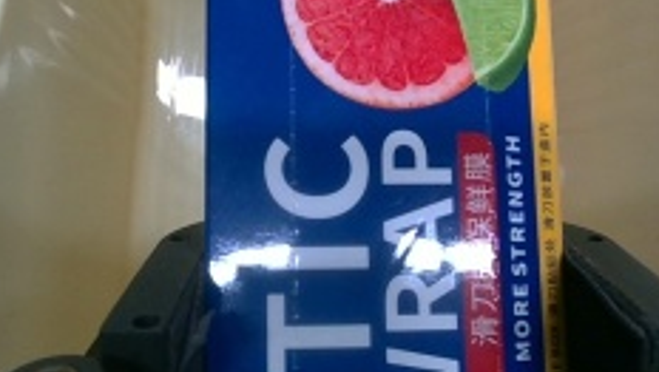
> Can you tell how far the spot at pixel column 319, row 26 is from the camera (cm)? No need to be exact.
Somewhere near 9 cm.
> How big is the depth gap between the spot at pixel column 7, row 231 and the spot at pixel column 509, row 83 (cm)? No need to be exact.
Looks like 4 cm.
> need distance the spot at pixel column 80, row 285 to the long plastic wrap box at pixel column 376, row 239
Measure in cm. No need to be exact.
Estimated: 14 cm.
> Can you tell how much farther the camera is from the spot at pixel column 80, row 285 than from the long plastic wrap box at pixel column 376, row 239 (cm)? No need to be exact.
Something like 10 cm.
